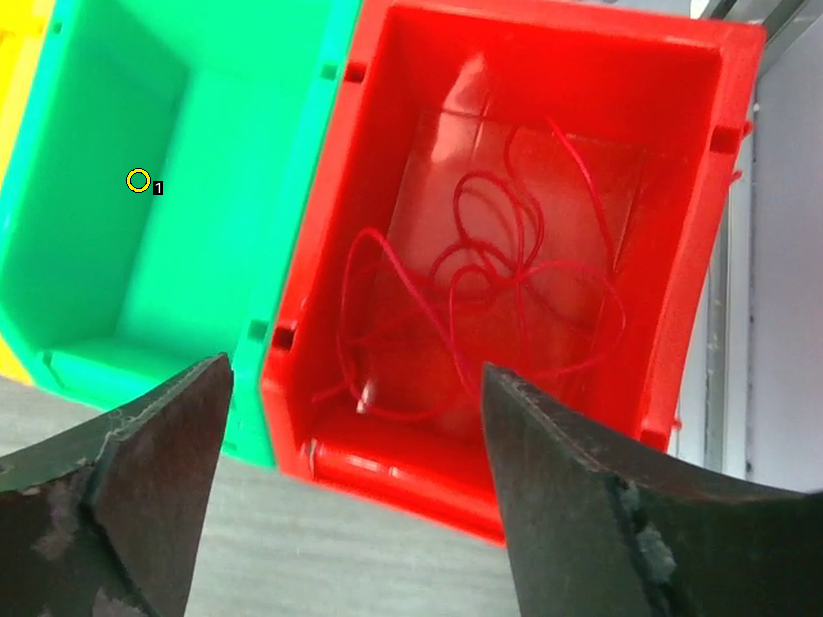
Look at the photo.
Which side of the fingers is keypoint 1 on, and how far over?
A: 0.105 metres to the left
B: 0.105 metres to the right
A
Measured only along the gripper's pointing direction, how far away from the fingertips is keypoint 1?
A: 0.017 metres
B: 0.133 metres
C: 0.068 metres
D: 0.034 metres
B
